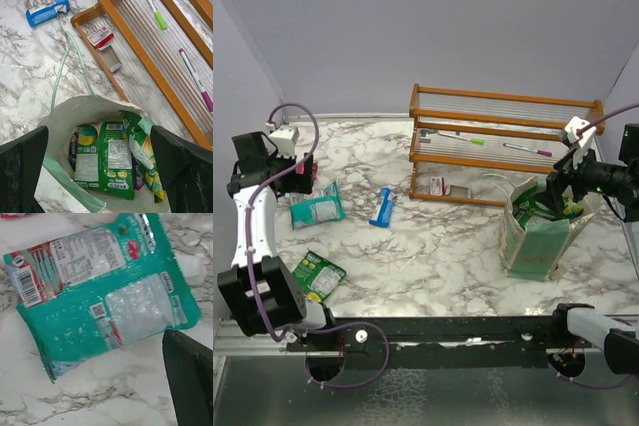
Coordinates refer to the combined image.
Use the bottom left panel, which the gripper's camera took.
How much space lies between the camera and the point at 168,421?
0.334m

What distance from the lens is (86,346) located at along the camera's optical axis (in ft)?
0.951

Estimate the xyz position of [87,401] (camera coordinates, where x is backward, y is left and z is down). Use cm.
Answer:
(-33.1, 2.1, 8.6)

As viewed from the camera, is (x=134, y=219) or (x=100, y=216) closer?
(x=134, y=219)

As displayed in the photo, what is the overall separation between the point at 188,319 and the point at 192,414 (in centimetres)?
19.5

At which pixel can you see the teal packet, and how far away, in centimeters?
(100, 291), 27.8 centimeters

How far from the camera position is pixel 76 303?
0.279 meters

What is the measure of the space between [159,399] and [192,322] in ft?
0.294

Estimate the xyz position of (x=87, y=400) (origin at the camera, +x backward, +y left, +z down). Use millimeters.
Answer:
(-331, 21, 85)

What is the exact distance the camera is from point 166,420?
0.334 meters

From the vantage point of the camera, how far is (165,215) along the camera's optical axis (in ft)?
1.011

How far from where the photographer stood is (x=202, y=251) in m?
0.312

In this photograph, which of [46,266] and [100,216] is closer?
[46,266]

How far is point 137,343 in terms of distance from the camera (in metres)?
0.324

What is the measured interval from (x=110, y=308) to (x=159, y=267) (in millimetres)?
58

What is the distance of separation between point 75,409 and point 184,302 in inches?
6.25

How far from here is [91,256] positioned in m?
0.275

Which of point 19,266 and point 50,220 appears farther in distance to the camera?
point 50,220
